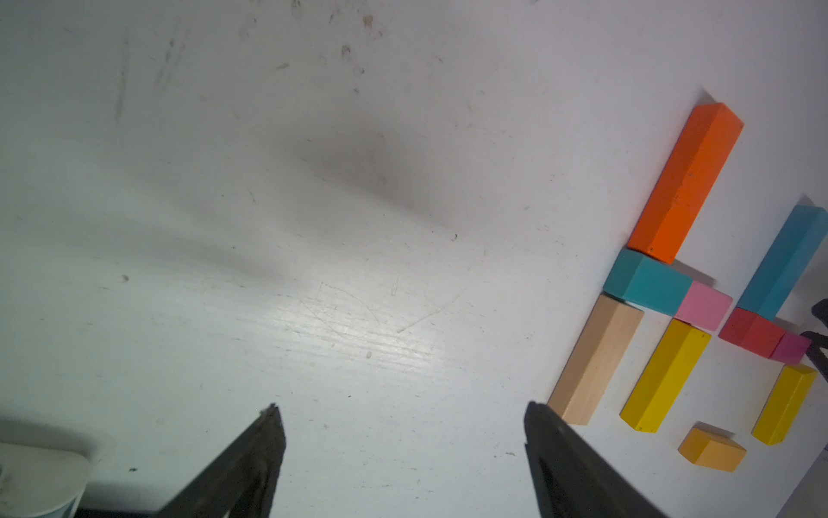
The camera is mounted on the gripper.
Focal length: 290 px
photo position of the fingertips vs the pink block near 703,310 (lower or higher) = Lower.
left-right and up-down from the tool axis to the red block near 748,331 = 28.3 cm to the right and 7.4 cm down.
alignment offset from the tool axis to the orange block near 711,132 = 17.4 cm to the right and 7.2 cm up.
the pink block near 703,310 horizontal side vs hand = Right.
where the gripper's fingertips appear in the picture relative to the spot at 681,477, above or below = Above.
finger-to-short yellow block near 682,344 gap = 24.3 cm.
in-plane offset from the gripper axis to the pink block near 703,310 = 21.6 cm to the right and 4.2 cm down.
